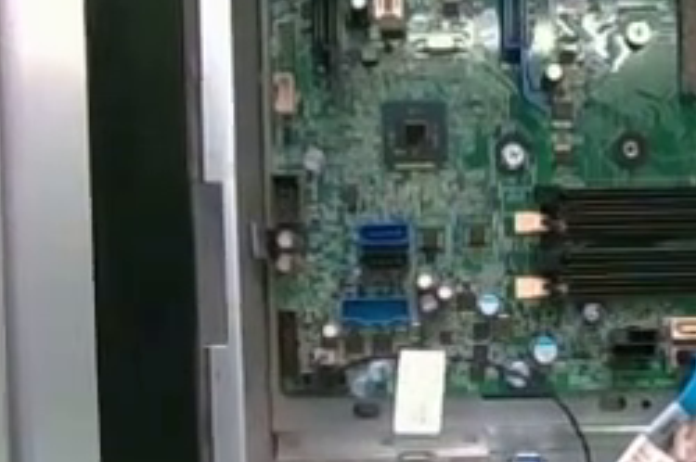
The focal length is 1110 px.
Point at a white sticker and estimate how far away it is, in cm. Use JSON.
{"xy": [418, 416], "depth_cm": 30.7}
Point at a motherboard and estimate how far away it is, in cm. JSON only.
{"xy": [572, 160], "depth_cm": 36.6}
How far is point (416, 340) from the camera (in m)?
0.367
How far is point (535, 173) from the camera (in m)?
0.367
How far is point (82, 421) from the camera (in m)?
0.387
